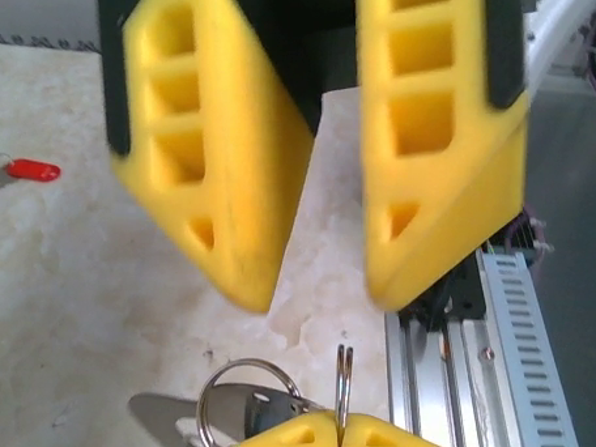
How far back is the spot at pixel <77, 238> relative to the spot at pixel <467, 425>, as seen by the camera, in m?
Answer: Around 0.103 m deeper.
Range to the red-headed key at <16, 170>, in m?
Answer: That's 0.486 m.
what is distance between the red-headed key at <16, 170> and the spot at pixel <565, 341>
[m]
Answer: Roughly 0.495 m.
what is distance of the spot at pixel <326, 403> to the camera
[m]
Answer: Close to 0.346 m.
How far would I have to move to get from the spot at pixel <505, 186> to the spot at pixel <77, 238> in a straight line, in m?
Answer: About 0.416 m apart.
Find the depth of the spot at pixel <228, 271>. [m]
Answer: Maybe 0.091 m.
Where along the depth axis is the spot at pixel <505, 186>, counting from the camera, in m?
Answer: Close to 0.085 m.
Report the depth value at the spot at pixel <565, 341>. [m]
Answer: Its depth is about 0.383 m.
